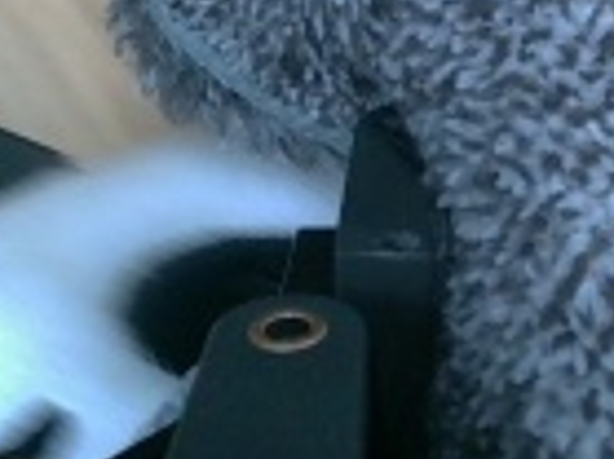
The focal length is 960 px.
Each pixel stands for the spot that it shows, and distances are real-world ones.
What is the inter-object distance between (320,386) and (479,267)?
1.8 centimetres

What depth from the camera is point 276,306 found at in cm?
7.8

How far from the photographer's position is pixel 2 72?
0.729 ft

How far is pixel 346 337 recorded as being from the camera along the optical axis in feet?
0.241

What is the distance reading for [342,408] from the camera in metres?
0.066

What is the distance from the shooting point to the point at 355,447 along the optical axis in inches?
2.45

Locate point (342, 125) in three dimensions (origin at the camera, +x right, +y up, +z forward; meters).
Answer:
(0.004, 0.011, 0.104)

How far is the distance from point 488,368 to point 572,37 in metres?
0.031

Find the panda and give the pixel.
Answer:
(41,324)

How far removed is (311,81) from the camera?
103 millimetres

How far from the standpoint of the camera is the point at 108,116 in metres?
0.216

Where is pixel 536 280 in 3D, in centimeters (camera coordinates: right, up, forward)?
(1.8, -0.4, 7.4)

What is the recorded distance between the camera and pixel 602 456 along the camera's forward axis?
67mm
